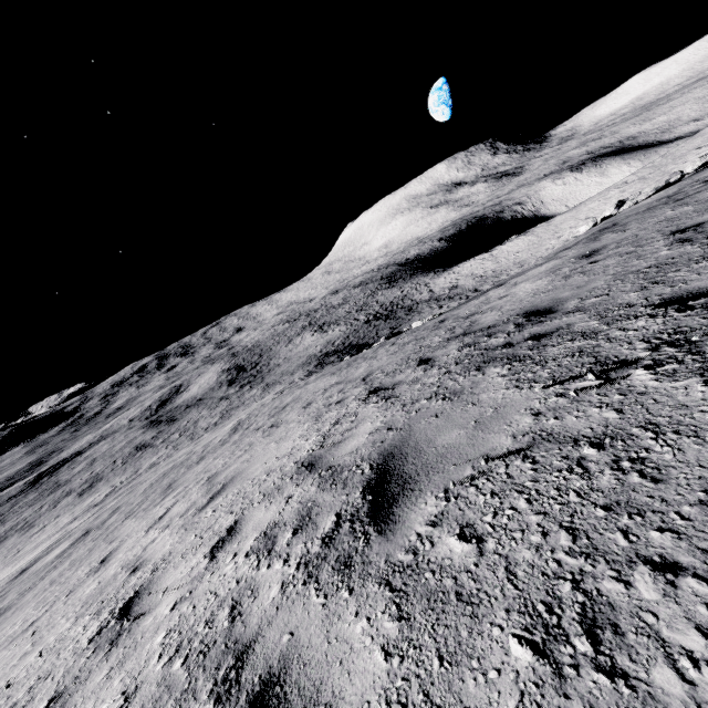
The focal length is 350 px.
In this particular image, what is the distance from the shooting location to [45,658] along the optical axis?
3.51 metres

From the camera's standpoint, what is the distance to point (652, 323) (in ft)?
9.73

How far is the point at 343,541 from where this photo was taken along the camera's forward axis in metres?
2.27

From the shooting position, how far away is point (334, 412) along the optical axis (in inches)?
257

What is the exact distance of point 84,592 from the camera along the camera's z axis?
5199 mm

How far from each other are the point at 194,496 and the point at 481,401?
598cm

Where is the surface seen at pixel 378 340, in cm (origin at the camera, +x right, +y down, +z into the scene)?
(272, -151, 3866)

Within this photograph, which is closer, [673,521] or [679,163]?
[673,521]

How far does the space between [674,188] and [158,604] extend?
16734 mm

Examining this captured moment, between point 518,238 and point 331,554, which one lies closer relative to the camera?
point 331,554

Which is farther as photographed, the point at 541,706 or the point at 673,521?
the point at 673,521

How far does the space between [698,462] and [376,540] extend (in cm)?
157

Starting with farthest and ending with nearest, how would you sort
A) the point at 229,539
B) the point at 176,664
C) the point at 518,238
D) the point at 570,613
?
1. the point at 518,238
2. the point at 229,539
3. the point at 176,664
4. the point at 570,613

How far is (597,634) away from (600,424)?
124cm

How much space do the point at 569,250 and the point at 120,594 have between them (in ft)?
41.9

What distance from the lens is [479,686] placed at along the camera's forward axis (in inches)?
44.2

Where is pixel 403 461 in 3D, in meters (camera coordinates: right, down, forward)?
(0.40, 0.87, 2.87)

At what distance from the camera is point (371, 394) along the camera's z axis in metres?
6.09

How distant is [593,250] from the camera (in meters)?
8.27

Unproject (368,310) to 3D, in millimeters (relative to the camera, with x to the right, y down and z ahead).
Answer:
(2763, -8085, 65500)

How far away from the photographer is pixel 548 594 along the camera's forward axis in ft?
4.20

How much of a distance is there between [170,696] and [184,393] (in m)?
83.7

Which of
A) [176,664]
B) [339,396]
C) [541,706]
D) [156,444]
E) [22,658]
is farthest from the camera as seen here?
[156,444]
